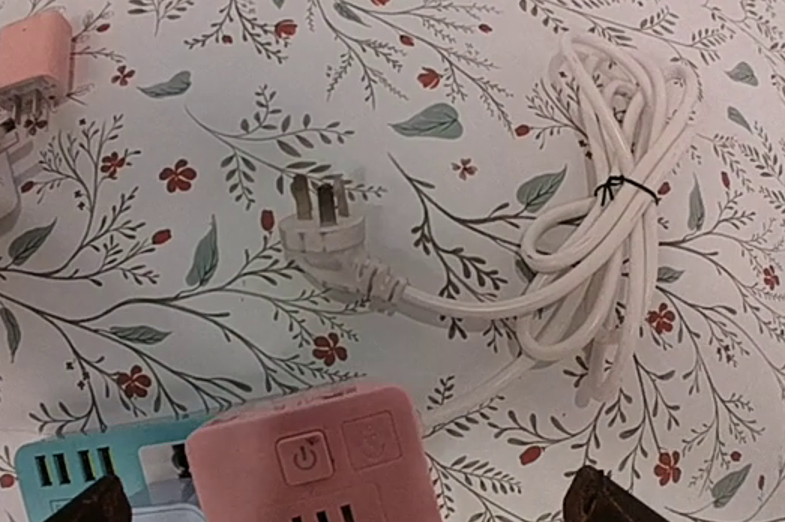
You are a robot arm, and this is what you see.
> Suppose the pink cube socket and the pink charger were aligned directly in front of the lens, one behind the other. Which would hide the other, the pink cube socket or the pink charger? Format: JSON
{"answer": "the pink cube socket"}
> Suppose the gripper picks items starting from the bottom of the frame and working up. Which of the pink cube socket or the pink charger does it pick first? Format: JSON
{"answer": "the pink cube socket"}
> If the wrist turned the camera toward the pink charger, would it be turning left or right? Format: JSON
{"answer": "left"}
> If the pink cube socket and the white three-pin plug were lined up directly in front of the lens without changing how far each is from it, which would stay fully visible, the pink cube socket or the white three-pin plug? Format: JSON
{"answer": "the pink cube socket"}
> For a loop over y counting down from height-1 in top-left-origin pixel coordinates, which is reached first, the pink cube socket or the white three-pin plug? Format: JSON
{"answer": "the pink cube socket"}
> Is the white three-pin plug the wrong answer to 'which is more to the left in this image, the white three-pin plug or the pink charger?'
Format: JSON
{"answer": "yes"}
